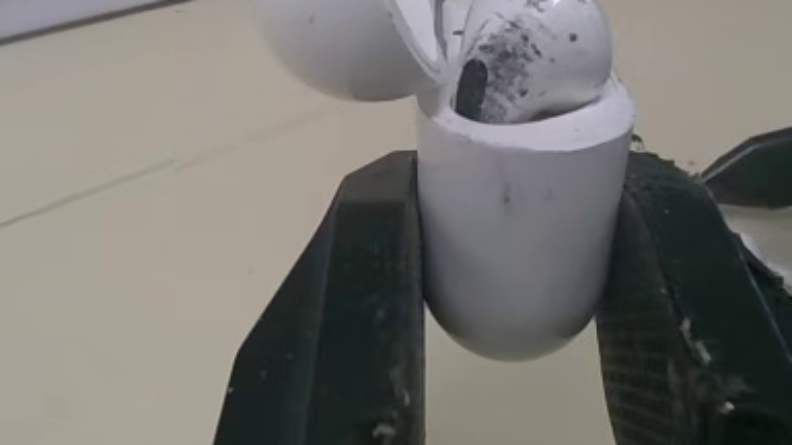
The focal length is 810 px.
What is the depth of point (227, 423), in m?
0.061
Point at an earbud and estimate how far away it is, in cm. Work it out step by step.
Pixel: (535, 42)
Opposite edges: (462, 38), (611, 60)
Apparent span = √((611 - 462)² + (60 - 38)²) = 151 px
Physical span ≈ 1.4 cm
Distance = focal length × physical span / apparent span = 810 × 1.4 / 151 = 7.5 cm
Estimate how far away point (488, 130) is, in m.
0.071
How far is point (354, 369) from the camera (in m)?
0.061
